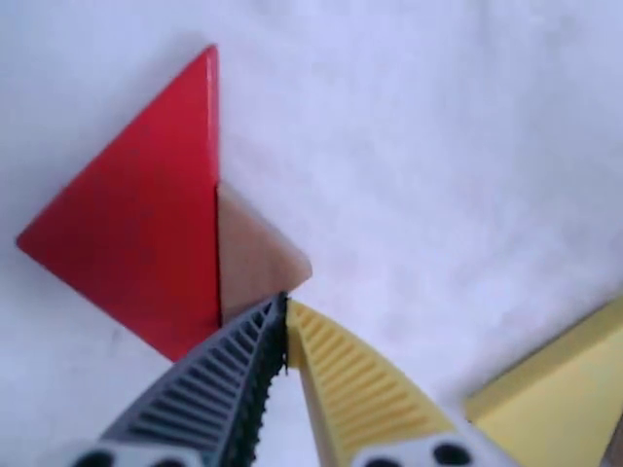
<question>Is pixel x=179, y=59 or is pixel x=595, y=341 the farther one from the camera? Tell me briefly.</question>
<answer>Between pixel x=179, y=59 and pixel x=595, y=341, the object deeper in the scene is pixel x=595, y=341.</answer>
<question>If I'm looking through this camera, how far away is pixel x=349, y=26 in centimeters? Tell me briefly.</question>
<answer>The camera is separated from pixel x=349, y=26 by 9.1cm.</answer>
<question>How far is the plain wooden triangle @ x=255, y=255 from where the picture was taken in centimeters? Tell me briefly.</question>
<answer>The camera sees the plain wooden triangle @ x=255, y=255 at a depth of 11.1cm.</answer>
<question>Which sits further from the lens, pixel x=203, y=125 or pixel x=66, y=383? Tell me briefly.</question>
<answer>Seen from the camera, of pixel x=66, y=383 and pixel x=203, y=125 the further one is pixel x=66, y=383.</answer>
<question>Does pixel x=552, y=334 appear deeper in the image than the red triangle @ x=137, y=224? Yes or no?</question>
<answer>Yes.</answer>
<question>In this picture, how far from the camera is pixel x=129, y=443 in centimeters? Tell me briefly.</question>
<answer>In this image, the depth of pixel x=129, y=443 is roughly 7.7cm.</answer>
